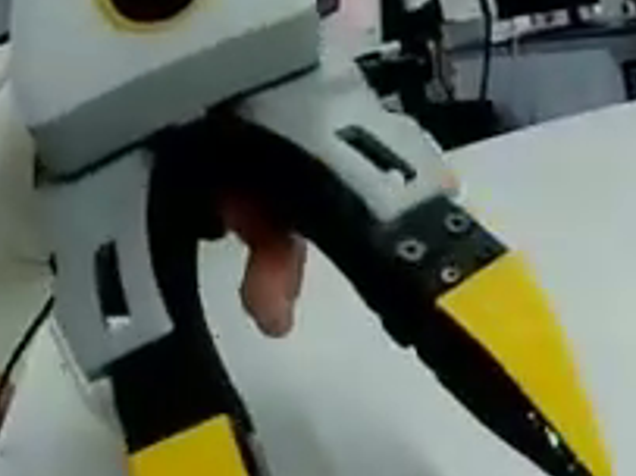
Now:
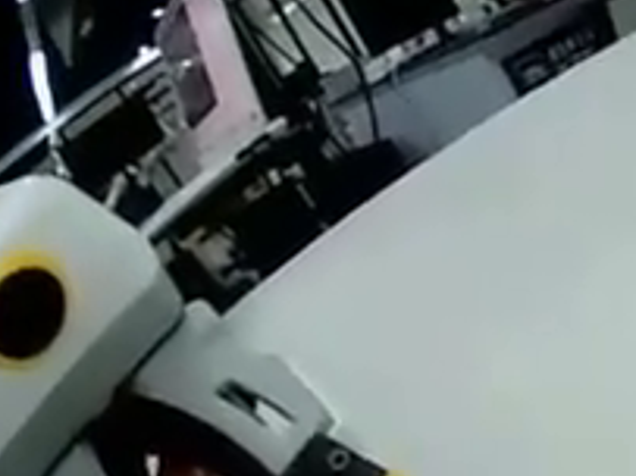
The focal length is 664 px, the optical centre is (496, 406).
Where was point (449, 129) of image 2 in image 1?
[551, 109]
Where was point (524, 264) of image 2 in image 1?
[596, 256]
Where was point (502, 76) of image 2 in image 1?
[619, 77]
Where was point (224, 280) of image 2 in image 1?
hidden
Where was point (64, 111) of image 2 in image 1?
out of view
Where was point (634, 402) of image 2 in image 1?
out of view
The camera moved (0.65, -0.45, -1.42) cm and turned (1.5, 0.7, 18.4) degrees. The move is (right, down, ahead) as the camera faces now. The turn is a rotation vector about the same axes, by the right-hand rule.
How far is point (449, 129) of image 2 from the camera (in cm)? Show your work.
Same point in image 1: (551, 109)
Lens distortion: too large to triangulate
Depth ≈ 230.2 cm
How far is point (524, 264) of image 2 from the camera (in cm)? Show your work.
Same point in image 1: (596, 256)
Lens distortion: small
Without the rotation = (596, 256) rotated by (-1.5, -0.7, -18.4) degrees = (538, 252)
Shift in x = 538 - 524 = 14 px
Pixels from centre = 538 - 496 = 42 px
Depth = (focal length × move right - pixels from centre × move ahead) / shift = (664 × 0.65 - 42 × (-1.42)) / 14 = (431.6 - (-59.64)) / 14 = 491.24 / 14 = 35.1 cm
